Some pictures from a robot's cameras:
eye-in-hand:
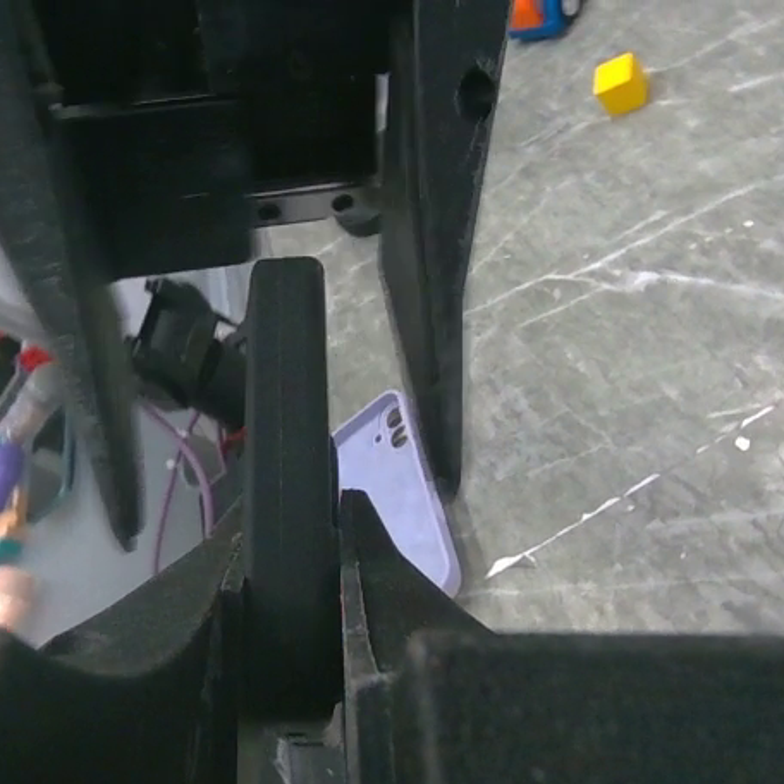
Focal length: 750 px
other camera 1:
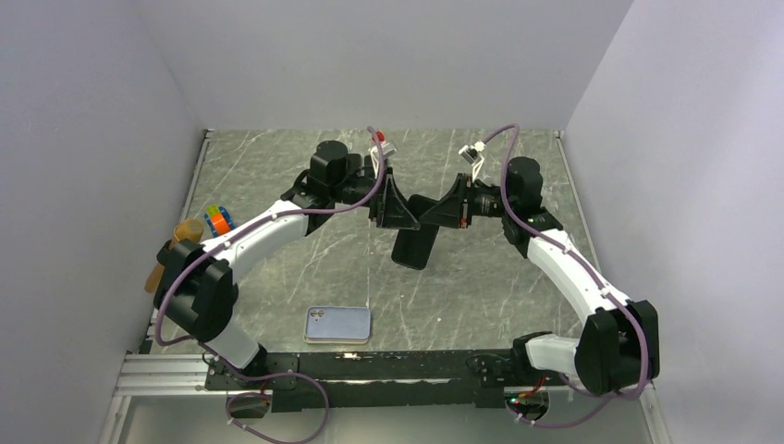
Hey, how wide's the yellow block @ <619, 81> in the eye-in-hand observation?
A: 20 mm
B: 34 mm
B
